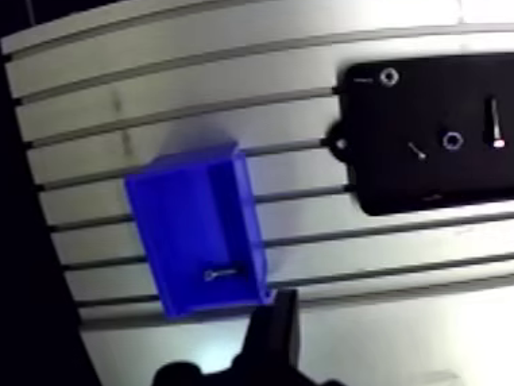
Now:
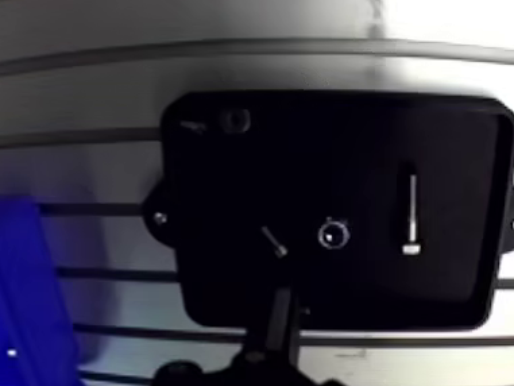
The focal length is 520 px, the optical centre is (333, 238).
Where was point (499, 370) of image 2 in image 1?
out of view
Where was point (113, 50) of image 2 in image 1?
[301, 40]
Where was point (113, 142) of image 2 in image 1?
[303, 99]
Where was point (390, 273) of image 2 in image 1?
[486, 165]
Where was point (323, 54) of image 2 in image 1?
[432, 35]
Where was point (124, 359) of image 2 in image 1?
[301, 264]
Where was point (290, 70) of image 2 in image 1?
[414, 46]
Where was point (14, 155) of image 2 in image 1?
[223, 116]
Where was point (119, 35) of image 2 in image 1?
[306, 30]
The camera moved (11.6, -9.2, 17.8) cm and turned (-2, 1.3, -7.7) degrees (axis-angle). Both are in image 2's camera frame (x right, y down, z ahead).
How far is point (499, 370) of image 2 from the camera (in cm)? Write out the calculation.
Same point in image 1: out of view, so can't triangulate
Estimated depth ≈ 37.2 cm
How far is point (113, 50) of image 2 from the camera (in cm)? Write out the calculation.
Same point in image 1: (301, 40)
Lens distortion: too large to triangulate
Estimated depth ≈ 27.3 cm
